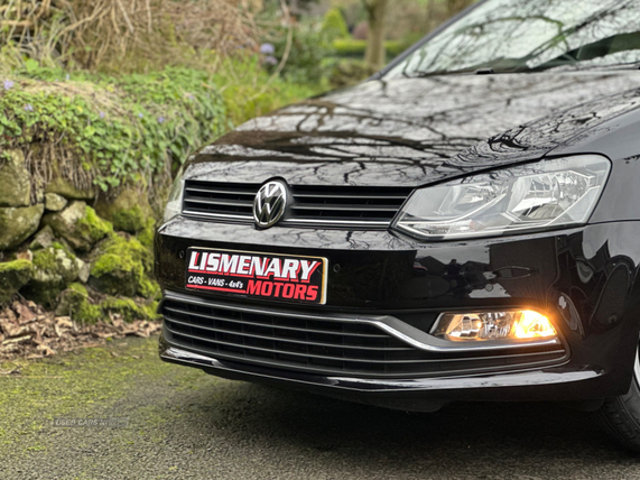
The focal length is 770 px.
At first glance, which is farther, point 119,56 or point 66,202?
point 119,56

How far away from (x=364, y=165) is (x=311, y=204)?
22cm

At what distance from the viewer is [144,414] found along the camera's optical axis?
9.59ft

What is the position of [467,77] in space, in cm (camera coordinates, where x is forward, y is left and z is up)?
(339, -65, 71)

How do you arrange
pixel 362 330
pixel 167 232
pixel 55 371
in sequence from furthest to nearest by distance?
1. pixel 55 371
2. pixel 167 232
3. pixel 362 330

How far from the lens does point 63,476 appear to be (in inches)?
92.6

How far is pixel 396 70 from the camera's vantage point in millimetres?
3994

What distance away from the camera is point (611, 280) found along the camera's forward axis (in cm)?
214

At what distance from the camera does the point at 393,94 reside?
333cm

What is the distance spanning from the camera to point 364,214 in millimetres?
2321

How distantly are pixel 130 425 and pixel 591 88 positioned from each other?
2069 mm

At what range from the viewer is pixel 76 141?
162 inches

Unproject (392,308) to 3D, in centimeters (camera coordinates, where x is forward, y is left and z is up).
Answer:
(223, -21, -20)

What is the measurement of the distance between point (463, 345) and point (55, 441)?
1425mm

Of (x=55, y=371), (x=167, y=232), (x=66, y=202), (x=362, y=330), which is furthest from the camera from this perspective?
(x=66, y=202)

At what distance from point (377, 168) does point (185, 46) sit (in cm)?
355

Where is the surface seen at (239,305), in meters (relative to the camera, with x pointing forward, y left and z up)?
(2.49, 0.26, -0.21)

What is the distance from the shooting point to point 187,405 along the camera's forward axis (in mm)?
3043

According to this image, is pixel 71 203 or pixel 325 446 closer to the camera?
pixel 325 446

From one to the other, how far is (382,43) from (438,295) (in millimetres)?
13567

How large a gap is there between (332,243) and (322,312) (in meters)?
0.21

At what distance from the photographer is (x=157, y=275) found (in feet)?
9.27

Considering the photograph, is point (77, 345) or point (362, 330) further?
point (77, 345)
